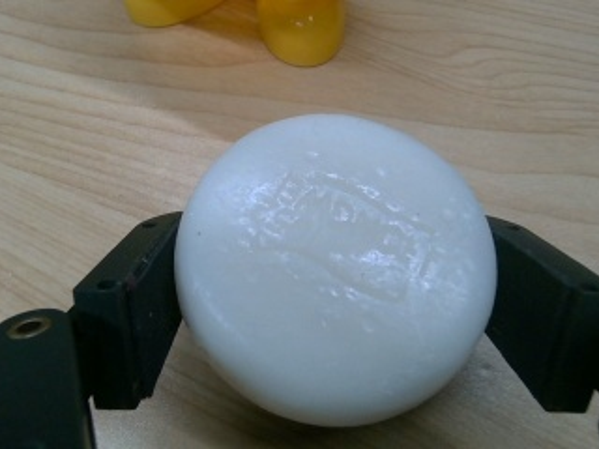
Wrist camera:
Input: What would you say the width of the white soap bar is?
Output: The estimated width of the white soap bar is 5.9 cm.
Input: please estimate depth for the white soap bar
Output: Measured from the camera, the white soap bar is 7.2 cm away.
